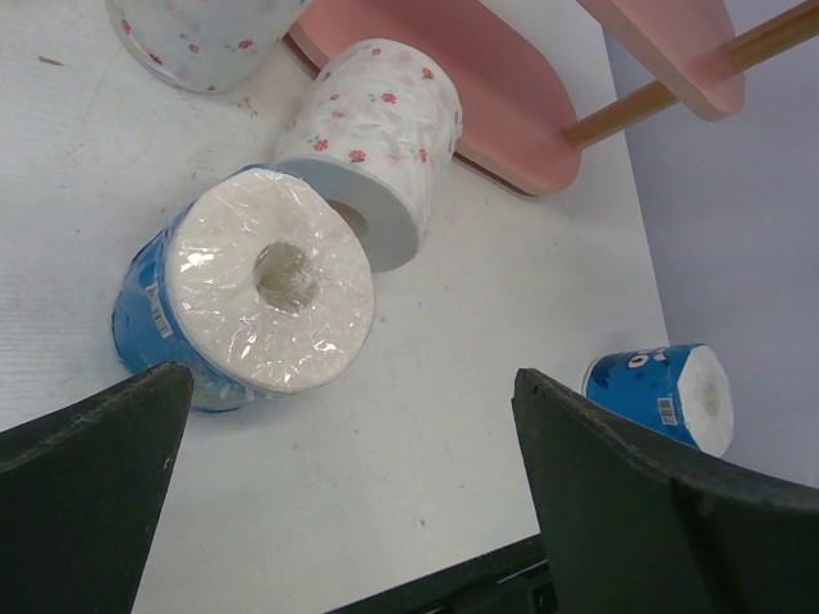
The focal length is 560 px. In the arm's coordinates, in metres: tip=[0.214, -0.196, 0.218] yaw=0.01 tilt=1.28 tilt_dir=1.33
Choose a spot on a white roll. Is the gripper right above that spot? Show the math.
White roll: at (200, 41)
Spot straight below the gripper: (128, 430)
Error right in the image ≈ -0.005 m (as if seen from straight overhead; perspective puts the point's pixel right of the landing spot)
Error up in the image ≈ 0.223 m
Image right, in the arm's axes = (cos(yaw), sin(yaw)) = (cos(0.01), sin(0.01)) = (1.000, 0.010)
Image up, in the arm's axes = (-sin(yaw), cos(yaw)) = (-0.010, 1.000)
Move = error right × image right + error up × image up = -0.005 × (1.000, 0.010) + 0.223 × (-0.010, 1.000) = (-0.007, 0.223) m
Goal = tip + move = (0.214, -0.196) + (-0.007, 0.223) = (0.207, 0.027) m
Distance to move = √((-0.007)² + 0.223²) = 0.223 m
Lined up (within 0.02 m)? 0.223 ≥ 0.02, so no
